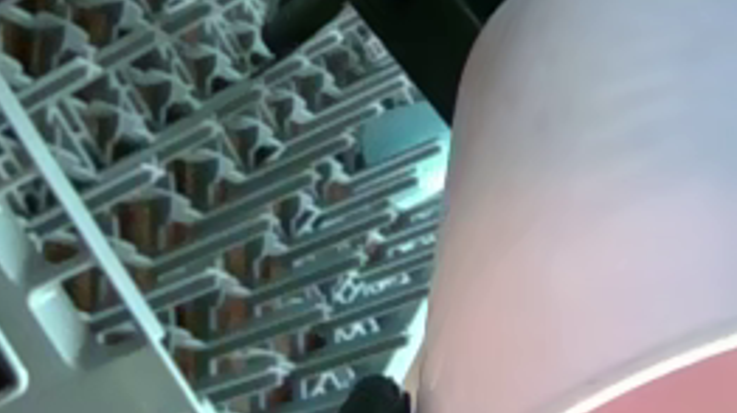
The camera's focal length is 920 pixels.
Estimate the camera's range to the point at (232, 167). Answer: ~56.2 cm
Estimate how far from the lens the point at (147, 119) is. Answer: ~51.8 cm
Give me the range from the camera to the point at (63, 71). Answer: ~45.5 cm
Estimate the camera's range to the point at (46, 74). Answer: ~46.8 cm
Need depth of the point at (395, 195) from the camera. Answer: ~62.7 cm
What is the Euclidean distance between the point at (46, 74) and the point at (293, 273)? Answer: ~19.1 cm
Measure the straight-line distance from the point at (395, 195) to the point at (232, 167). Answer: ~12.1 cm
